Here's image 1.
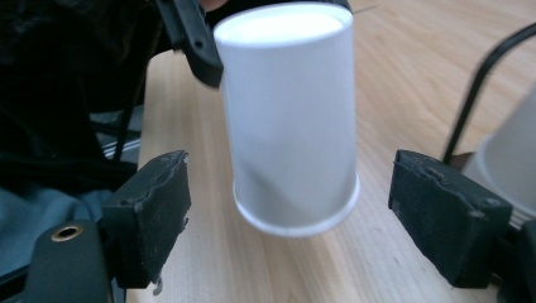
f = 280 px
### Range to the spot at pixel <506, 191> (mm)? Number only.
155

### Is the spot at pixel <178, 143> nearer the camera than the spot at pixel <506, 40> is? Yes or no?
No

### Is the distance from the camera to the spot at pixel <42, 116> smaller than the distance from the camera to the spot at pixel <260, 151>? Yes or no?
No

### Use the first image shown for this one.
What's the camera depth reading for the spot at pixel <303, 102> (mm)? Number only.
102

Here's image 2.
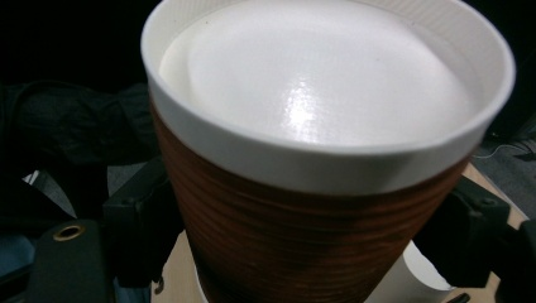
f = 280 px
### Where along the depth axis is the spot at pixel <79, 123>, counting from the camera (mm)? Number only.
383

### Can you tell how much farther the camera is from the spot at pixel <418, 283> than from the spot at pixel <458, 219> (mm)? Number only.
185

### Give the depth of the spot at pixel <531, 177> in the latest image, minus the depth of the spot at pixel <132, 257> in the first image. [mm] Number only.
1307

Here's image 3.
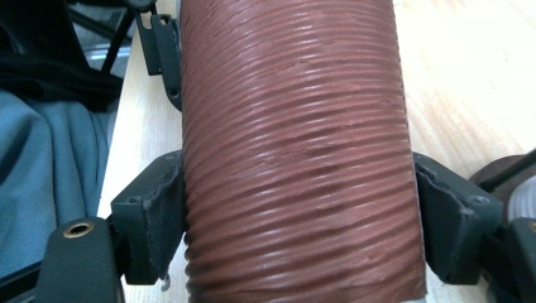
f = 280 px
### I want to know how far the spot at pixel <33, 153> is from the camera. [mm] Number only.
195

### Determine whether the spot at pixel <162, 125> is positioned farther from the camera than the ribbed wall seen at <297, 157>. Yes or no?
Yes

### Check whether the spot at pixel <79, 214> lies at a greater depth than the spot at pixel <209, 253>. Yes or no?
Yes

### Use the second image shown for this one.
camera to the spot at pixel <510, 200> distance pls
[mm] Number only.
1280

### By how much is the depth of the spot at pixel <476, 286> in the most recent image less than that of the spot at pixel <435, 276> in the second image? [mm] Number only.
98

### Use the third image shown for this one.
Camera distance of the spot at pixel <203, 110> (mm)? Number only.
72

